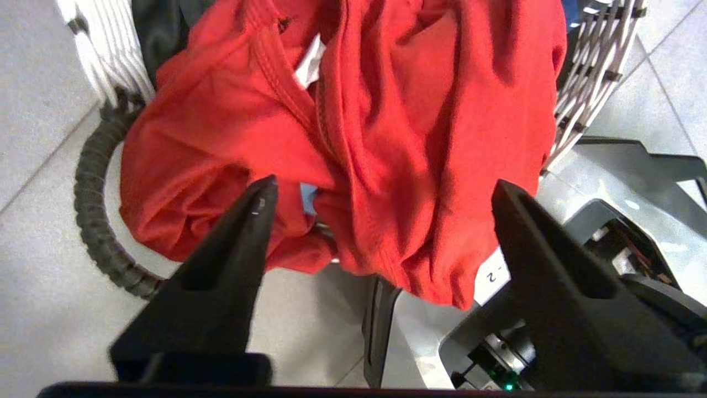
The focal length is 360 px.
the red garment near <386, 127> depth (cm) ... 16.6
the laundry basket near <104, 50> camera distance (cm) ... 20.1
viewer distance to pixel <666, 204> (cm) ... 45.2
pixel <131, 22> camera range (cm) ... 22.4
